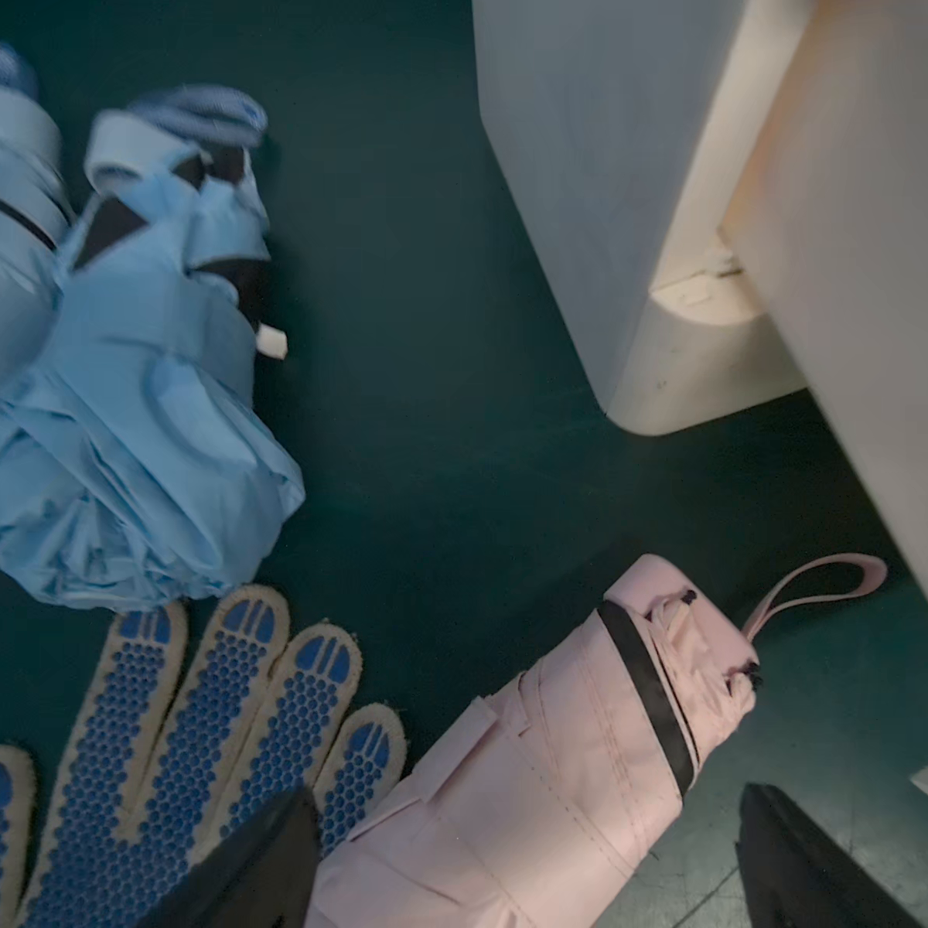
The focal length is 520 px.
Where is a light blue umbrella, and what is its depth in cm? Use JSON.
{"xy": [140, 485], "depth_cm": 15.0}
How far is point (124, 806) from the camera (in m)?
0.175
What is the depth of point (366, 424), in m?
0.213
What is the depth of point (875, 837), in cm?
18.1
